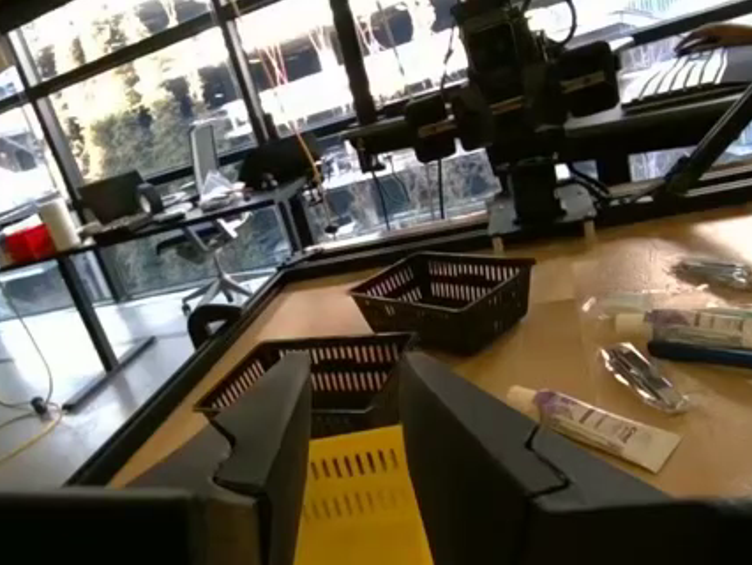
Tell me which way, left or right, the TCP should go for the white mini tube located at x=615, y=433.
Right
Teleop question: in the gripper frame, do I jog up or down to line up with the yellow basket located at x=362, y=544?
Down
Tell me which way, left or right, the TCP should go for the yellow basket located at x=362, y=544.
Right
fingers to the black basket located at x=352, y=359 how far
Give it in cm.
38.1 cm
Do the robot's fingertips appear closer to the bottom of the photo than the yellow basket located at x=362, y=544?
No
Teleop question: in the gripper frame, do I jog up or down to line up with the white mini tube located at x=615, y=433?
Down
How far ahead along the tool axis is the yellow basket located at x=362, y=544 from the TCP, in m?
0.161 m
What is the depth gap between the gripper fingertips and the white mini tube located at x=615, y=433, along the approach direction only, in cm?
20.4 cm
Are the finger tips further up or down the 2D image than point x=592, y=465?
Up
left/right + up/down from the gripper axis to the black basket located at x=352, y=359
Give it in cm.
Right 3.3 cm; down 17.6 cm
